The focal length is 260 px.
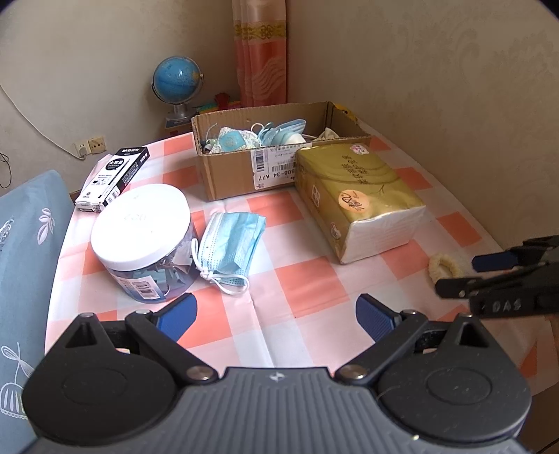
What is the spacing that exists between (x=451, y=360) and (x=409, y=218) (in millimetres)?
202

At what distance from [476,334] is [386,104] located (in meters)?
0.483

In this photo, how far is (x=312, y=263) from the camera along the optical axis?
257 mm

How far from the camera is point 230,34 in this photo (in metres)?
0.923

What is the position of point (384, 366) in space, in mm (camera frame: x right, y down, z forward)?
(31, 37, 62)

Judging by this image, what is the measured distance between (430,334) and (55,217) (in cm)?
89.9

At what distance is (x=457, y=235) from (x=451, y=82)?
0.749 feet

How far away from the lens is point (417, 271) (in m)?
0.245

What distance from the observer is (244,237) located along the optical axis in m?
0.242

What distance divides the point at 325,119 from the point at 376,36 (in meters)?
0.222

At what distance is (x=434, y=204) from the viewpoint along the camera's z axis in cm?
31.9

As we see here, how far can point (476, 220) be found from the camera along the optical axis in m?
0.301

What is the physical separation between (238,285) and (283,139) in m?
0.189

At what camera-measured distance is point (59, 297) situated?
0.220 meters

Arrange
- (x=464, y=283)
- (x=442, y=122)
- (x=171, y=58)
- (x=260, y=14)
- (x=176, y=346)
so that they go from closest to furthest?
(x=176, y=346) → (x=464, y=283) → (x=442, y=122) → (x=260, y=14) → (x=171, y=58)

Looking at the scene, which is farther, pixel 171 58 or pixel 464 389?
pixel 171 58

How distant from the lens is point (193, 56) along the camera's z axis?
37.00 inches

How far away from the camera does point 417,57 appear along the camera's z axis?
309 mm

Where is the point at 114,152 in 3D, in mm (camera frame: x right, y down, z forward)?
(-835, -423, 1106)

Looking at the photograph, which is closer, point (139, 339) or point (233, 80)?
point (139, 339)

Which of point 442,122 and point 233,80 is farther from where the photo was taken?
point 233,80

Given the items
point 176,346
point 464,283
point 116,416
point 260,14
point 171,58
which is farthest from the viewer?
point 171,58

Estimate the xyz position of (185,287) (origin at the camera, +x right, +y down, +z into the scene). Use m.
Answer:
(-0.087, 0.050, 0.234)
